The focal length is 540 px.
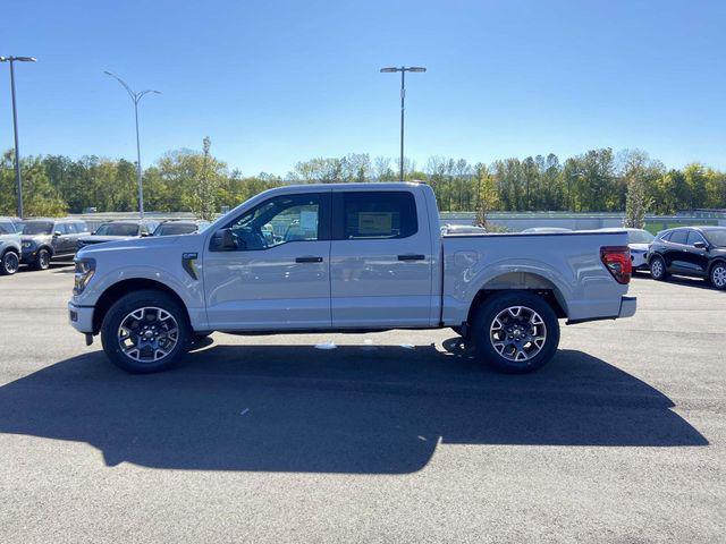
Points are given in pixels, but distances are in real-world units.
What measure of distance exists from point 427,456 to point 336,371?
90.1 inches

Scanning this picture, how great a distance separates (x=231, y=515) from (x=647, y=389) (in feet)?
14.3

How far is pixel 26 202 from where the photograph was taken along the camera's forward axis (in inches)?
1781

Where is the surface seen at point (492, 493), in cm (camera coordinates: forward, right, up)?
(342, 83, -141)

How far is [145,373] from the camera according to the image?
19.5 feet

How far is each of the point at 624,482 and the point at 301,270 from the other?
3.56 m

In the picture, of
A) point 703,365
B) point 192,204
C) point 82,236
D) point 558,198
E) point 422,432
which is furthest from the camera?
point 558,198

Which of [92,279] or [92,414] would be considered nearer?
[92,414]

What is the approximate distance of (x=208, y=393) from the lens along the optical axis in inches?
209

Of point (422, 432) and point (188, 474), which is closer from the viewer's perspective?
point (188, 474)

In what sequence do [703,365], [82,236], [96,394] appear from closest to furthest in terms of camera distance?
[96,394] → [703,365] → [82,236]

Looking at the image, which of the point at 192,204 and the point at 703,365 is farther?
the point at 192,204

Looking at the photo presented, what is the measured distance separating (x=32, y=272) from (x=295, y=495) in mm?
18816

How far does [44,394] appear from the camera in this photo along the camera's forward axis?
17.4 ft

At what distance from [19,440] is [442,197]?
7108 centimetres

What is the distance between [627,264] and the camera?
5887mm

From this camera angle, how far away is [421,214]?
588 cm

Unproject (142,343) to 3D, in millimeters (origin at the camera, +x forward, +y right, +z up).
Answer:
(5957, -2453, -801)

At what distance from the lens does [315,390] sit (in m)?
5.41

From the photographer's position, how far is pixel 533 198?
77.1 metres

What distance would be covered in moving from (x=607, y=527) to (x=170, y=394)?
398 centimetres

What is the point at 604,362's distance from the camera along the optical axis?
654 centimetres

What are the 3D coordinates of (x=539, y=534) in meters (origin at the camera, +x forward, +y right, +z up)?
(2.96, 0.98, -1.45)
